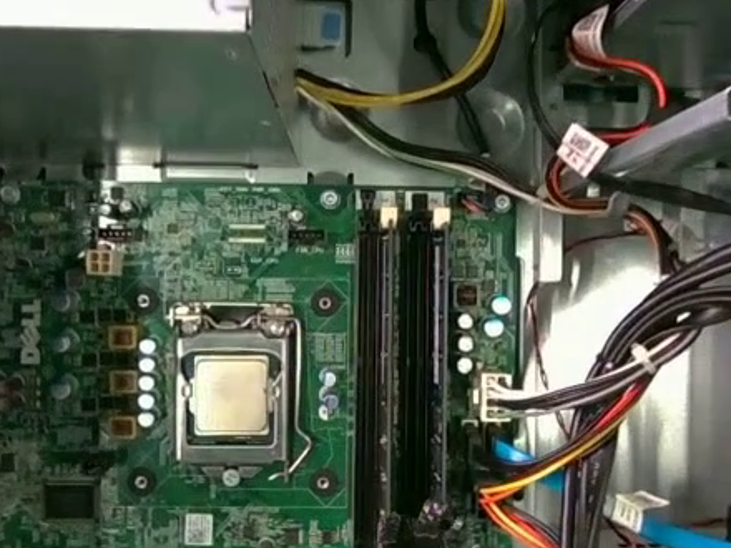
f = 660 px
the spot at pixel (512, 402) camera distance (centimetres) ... 24.5
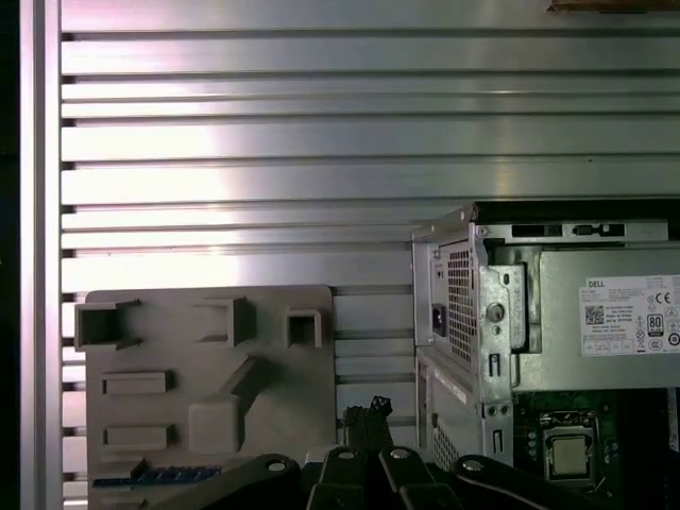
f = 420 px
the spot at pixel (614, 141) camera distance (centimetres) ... 39.2
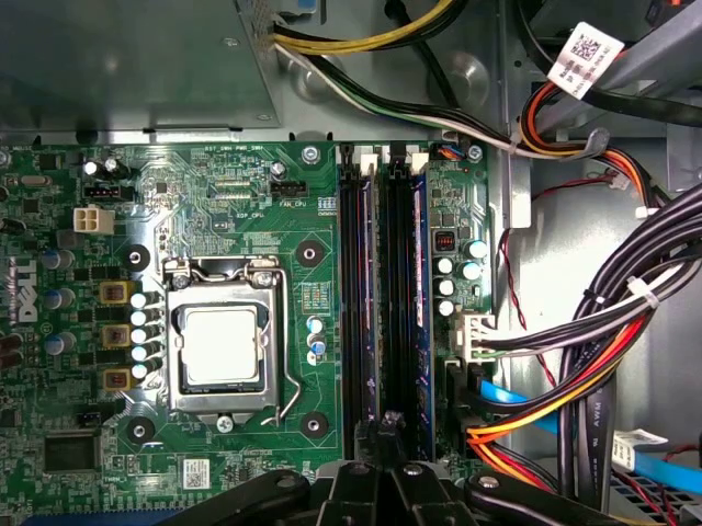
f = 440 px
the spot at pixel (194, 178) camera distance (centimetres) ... 18.9
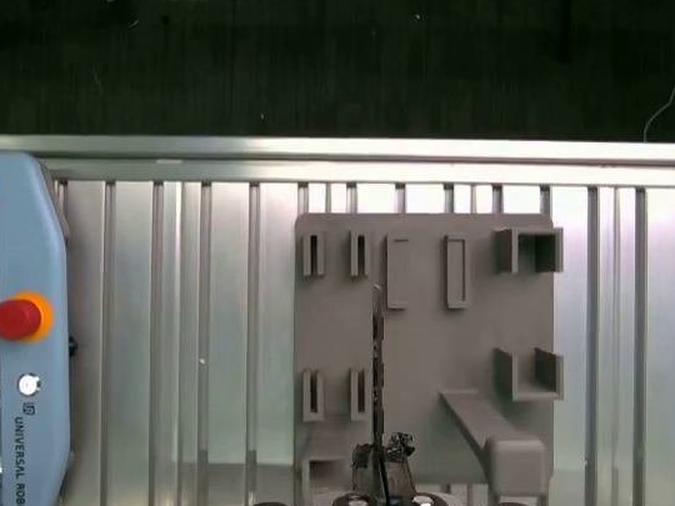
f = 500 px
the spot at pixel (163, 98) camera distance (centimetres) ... 120.8
